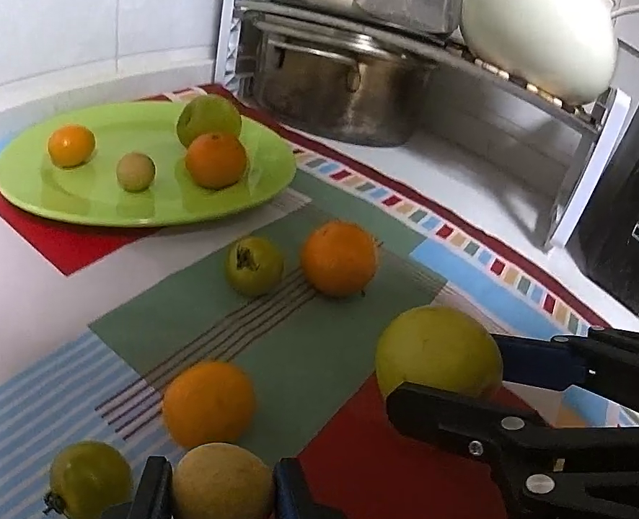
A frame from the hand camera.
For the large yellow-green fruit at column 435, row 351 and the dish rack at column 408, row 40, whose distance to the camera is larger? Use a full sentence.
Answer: From the camera's viewpoint, the farther of the large yellow-green fruit at column 435, row 351 and the dish rack at column 408, row 40 is the dish rack.
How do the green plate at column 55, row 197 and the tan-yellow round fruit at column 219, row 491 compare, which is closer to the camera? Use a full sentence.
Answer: Between the green plate at column 55, row 197 and the tan-yellow round fruit at column 219, row 491, the one closer to the camera is the tan-yellow round fruit.
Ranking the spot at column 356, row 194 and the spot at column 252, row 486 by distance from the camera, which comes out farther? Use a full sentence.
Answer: Out of the spot at column 356, row 194 and the spot at column 252, row 486, the one further from the camera is the spot at column 356, row 194.
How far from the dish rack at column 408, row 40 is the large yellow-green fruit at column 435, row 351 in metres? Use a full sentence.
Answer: From the large yellow-green fruit at column 435, row 351 to the dish rack at column 408, row 40 it is 0.316 metres.
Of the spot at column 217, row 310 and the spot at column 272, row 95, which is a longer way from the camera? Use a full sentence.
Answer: Measured from the camera, the farther of the spot at column 217, row 310 and the spot at column 272, row 95 is the spot at column 272, row 95.
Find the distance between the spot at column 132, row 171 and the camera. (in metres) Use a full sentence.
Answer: The camera's distance to the spot at column 132, row 171 comes out to 0.262 metres.
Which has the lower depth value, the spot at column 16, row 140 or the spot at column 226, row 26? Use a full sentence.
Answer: Out of the spot at column 16, row 140 and the spot at column 226, row 26, closest to the camera is the spot at column 16, row 140.
